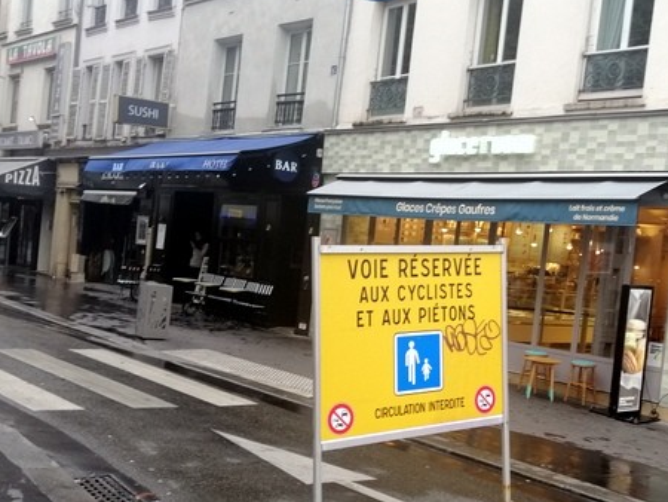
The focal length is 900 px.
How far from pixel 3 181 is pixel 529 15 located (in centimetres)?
1820

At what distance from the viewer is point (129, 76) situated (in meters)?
24.2

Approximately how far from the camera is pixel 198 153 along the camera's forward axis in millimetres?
18135

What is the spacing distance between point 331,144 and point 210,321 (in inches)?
171

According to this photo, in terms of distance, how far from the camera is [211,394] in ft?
34.4

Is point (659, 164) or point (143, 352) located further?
point (143, 352)

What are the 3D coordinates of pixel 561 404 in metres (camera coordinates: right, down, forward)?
(3.01, 2.03, 11.60)

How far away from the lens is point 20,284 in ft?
75.8

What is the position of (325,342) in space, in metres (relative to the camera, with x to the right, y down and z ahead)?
(-0.05, 0.57, 5.55)

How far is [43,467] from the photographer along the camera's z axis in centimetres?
656

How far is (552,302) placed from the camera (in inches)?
501

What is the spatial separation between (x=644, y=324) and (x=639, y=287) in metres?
0.46

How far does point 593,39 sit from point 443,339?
7.86 metres

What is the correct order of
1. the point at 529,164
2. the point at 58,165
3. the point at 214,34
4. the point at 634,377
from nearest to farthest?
the point at 634,377 < the point at 529,164 < the point at 214,34 < the point at 58,165

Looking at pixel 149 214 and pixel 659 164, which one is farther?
pixel 149 214

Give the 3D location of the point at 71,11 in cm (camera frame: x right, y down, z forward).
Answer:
(-759, -695, 2743)

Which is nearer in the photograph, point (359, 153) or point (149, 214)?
point (359, 153)

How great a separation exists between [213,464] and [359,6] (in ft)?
37.3

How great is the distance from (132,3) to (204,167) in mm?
9350

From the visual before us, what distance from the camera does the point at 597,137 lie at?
468 inches

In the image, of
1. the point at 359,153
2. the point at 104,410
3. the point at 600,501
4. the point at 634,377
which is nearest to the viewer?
the point at 600,501

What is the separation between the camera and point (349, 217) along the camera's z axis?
1646cm

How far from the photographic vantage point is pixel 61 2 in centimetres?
2832
